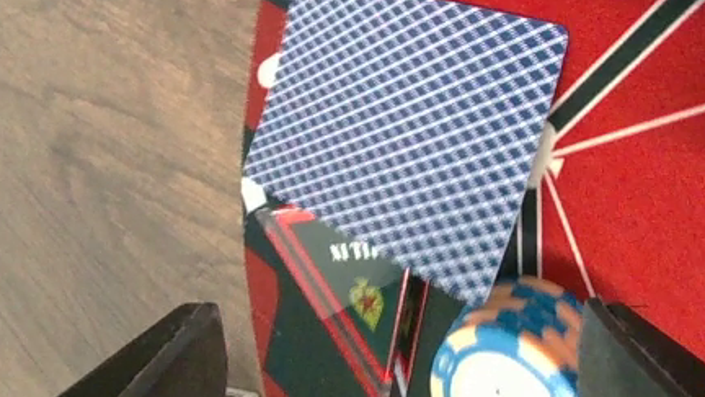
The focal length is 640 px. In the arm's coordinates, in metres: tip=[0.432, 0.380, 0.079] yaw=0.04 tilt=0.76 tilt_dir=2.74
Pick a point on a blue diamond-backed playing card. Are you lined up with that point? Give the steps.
Blue diamond-backed playing card: at (405, 113)
Where the gripper would land if lowered straight down: (574, 239)
Error right in the picture ≈ -0.040 m
Error up in the picture ≈ 0.025 m
Picture right, in the arm's axes = (cos(yaw), sin(yaw)) = (cos(0.04), sin(0.04)) = (0.999, 0.040)
Picture up, in the arm's axes = (-sin(yaw), cos(yaw)) = (-0.040, 0.999)
Move = error right · picture right + error up · picture up = -0.040 · (0.999, 0.040) + 0.025 · (-0.040, 0.999) = (-0.041, 0.023) m
New position = tip + move = (0.432, 0.380) + (-0.041, 0.023) = (0.391, 0.403) m
Distance to move = √((-0.041)² + 0.023²) = 0.047 m
Lined up (within 0.02 m)? 0.047 ≥ 0.02, so no
